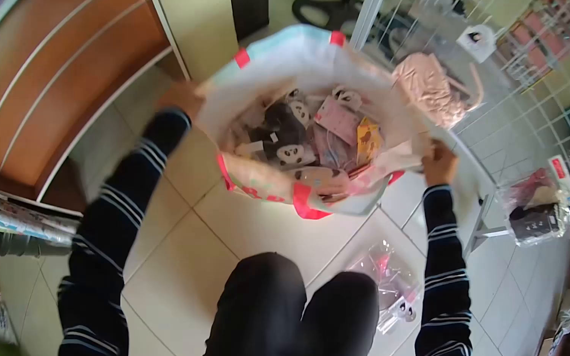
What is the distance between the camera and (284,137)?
0.547 meters

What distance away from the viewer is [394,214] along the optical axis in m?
0.669

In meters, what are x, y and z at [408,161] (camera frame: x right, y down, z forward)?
(0.233, -0.036, 0.398)

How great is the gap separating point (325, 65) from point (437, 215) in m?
0.386

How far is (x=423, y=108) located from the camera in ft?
1.458

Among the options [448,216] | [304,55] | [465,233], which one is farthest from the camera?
[465,233]

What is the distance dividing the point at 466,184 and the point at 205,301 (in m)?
1.028

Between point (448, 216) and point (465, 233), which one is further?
point (465, 233)

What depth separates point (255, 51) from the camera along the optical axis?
37.9cm

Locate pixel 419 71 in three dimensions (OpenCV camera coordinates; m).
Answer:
(0.278, -0.233, 0.396)

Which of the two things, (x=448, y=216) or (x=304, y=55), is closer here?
(x=448, y=216)

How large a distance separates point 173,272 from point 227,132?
0.422m

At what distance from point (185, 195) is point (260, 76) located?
0.392 meters

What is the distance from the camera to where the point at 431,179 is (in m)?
0.314

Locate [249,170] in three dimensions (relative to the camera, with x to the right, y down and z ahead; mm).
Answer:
(-60, -14, 387)

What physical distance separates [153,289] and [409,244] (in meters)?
0.797

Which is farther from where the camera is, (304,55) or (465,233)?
(465,233)

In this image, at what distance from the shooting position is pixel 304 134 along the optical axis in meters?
0.560

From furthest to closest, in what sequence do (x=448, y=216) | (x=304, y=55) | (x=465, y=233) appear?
(x=465, y=233) > (x=304, y=55) > (x=448, y=216)

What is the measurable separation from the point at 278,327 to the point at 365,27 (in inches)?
26.06

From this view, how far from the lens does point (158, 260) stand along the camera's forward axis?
579 mm

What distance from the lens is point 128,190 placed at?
0.807 feet

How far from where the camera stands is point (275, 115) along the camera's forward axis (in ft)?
1.837
